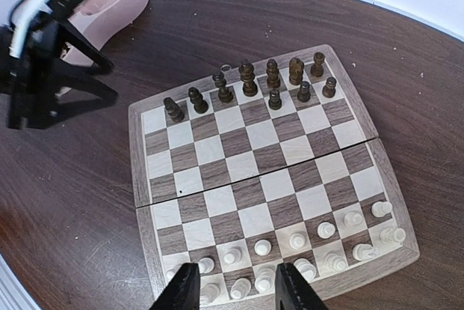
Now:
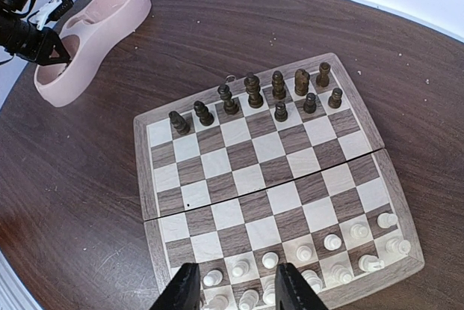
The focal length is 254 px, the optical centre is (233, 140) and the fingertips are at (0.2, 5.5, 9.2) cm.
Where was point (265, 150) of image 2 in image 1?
[259, 138]
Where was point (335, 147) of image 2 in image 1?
[329, 135]
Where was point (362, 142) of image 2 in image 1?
[356, 131]
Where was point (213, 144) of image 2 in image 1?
[207, 131]
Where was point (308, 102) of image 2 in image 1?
[302, 91]
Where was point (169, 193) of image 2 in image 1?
[162, 180]
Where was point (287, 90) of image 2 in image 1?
[281, 79]
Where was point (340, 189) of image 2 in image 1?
[334, 177]
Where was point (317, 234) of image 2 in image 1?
[311, 222]
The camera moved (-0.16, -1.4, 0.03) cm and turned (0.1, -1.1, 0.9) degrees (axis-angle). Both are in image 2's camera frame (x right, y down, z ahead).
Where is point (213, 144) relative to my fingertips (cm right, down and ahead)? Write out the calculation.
In image 1: (207, 131)
Lens distortion: small
Corrected for the turn = (207, 131) rotated by (-0.1, 1.1, -0.9) degrees = (212, 132)
Shift in y = 132 - 144 = -12 px
Pixels from centre = 132 - 140 = -8 px
Depth = (focal length * move down - pixels from centre * move ahead) / shift = (254 * (-1.4) - (-8) * 0.03) / (-12) = (-355.6 - (-0.24)) / (-12) = -355.36 / (-12) = 29.6 cm
Right of the camera = (x - centre x) * depth / focal length = (213 - 233) * 29.6 / 254 = -2.3 cm
Down from the camera = (y - centre y) * depth / focal length = (144 - 140) * 29.6 / 254 = 0.5 cm
Offset = (right, down, depth) - fingertips = (-2.3, 0.5, 29.6) - (0.2, 5.5, 9.2) = (-2.5, -5.0, 20.4) cm
Between the fingers? no
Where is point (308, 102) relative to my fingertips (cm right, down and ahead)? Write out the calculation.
In image 1: (302, 91)
Lens distortion: too large to triangulate
Depth by eye ~ 26.7 cm
Right of the camera ~ 8.2 cm
Down from the camera ~ -4.1 cm
Offset = (right, down, depth) - fingertips = (8.2, -4.1, 26.7) - (0.2, 5.5, 9.2) = (8.0, -9.6, 17.5) cm
Between the fingers? no
